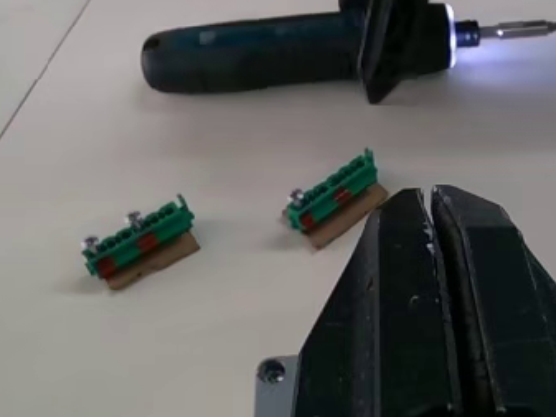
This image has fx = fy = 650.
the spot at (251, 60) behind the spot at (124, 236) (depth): 5.0 centimetres
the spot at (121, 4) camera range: 47.0 centimetres
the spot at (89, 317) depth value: 29.5 centimetres
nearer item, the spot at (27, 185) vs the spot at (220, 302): the spot at (220, 302)
